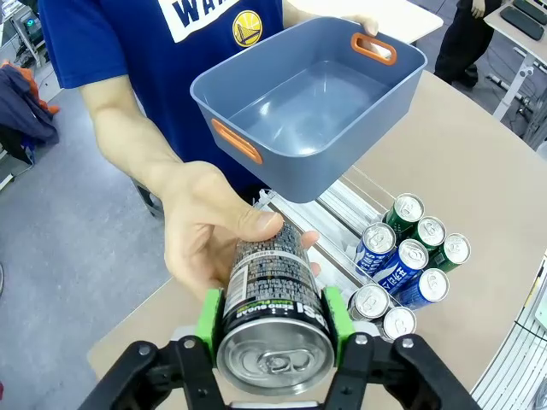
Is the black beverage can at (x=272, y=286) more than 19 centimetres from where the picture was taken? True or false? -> False
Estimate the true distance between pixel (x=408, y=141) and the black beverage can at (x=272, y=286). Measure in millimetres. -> 685 millimetres
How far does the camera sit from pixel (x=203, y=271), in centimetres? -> 22.0 centimetres
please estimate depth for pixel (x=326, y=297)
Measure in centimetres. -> 13.5 centimetres
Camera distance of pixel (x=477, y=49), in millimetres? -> 1368 millimetres
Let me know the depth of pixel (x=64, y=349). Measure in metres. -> 1.288 metres
